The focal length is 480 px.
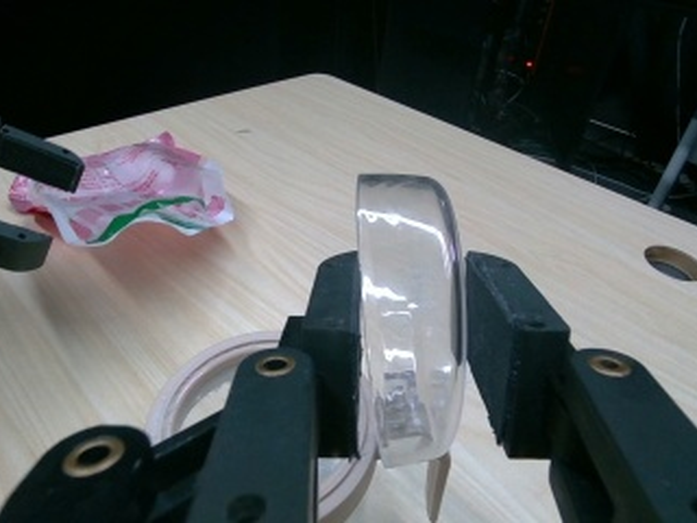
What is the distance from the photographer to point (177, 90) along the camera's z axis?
1.38m

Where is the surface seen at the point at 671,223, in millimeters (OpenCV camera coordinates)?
(318, -37, 446)

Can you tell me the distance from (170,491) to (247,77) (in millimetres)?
1621

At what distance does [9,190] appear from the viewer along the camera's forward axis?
43.3 cm

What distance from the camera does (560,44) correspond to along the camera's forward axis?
68.44 inches

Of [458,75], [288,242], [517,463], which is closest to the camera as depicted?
[517,463]

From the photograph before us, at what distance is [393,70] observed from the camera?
159.0 centimetres

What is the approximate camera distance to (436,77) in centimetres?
156.2

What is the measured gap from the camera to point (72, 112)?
1.20 m

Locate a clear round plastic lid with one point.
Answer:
[406,327]

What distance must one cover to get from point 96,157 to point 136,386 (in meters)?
0.22

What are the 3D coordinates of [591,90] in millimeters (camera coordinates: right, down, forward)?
(766, -539, 1446)

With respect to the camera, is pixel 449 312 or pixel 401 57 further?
pixel 401 57

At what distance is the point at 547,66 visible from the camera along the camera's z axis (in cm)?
183.8

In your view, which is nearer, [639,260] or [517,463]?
[517,463]

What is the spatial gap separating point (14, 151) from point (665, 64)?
6.709 feet

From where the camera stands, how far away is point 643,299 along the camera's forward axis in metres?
0.36

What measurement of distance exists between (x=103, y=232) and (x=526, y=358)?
28.1cm
